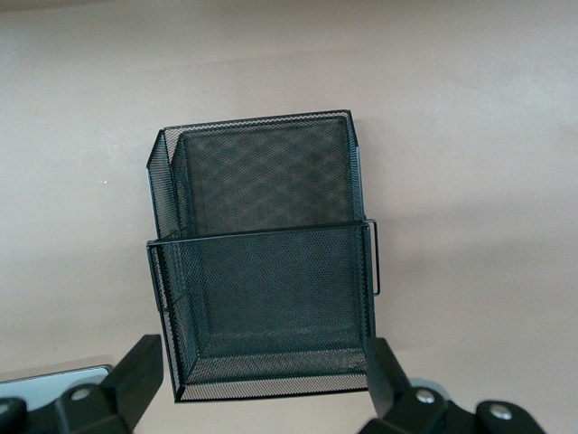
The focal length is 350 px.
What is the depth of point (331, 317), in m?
0.552
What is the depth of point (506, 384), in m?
0.569
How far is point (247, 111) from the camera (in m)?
0.517
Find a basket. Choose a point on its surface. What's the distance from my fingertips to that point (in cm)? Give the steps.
Where the fingertips would meet: pixel (268, 345), depth ~ 16.4 cm
Basket: pixel (259, 257), depth ~ 54.1 cm
Forward = object depth - fingertip depth = 54.1 - 16.4 = 37.7 cm
Right of the fingertips ~ -3.8 cm
Down from the fingertips ~ 0.0 cm
Total distance = sqrt(forward**2 + right**2 + down**2) = sqrt(37.7**2 + (-3.8)**2 + 0.0**2) = 37.9 cm
